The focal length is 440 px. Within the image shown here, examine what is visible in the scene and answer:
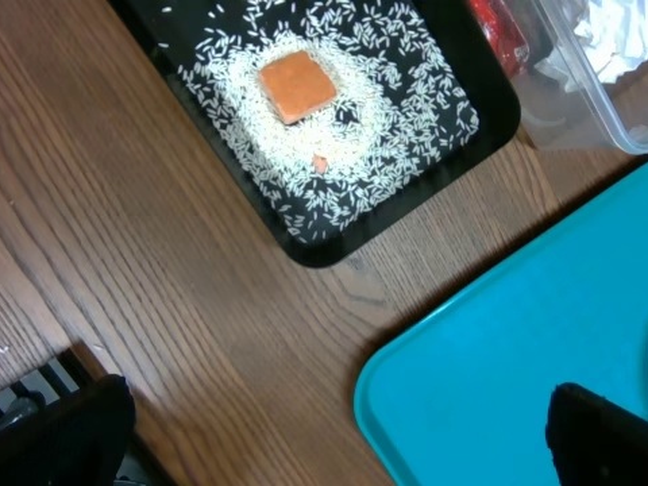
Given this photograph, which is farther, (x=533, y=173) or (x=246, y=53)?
(x=533, y=173)

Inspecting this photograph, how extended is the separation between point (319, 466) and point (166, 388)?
131mm

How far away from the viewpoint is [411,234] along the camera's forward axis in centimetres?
33.0

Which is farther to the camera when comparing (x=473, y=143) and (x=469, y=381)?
(x=469, y=381)

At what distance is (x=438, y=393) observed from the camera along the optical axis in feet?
1.135

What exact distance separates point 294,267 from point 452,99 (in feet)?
0.558

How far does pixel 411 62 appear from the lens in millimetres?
313

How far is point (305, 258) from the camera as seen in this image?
0.315 m

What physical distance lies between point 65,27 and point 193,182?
0.125 metres

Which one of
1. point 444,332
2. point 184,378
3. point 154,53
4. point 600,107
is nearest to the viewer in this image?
point 600,107

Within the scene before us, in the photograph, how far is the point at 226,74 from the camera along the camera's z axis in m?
0.297

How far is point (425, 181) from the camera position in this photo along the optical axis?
32.4 centimetres

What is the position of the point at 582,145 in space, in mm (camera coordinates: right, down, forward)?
(173, -65, 284)

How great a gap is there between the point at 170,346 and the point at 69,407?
251 mm

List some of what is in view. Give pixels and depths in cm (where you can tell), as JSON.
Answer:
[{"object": "orange cube", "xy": [300, 83], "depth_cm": 28.3}, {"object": "black tray", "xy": [307, 243], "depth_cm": 31.8}, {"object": "clear tub", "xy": [639, 122]}, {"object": "desk", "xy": [69, 243], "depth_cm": 30.0}]

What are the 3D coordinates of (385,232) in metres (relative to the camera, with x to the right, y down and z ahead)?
(0.046, -0.008, 0.328)

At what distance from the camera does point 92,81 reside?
29.1cm

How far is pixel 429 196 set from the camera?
32.1cm
